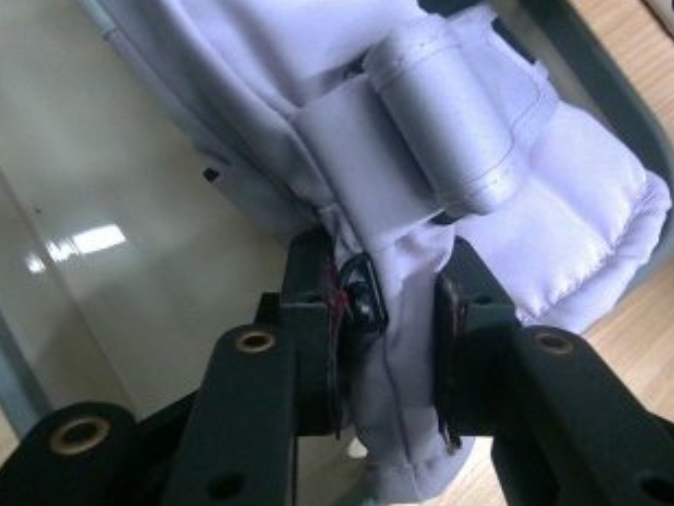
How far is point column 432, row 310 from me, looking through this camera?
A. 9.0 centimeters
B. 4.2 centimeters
A.
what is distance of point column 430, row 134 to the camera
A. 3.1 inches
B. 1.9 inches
A.
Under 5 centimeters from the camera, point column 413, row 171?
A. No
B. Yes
A.
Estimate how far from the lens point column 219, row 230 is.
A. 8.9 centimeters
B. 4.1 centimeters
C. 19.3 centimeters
C.
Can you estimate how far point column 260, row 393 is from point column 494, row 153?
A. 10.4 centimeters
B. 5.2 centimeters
B.
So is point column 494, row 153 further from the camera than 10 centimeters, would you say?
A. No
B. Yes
A.
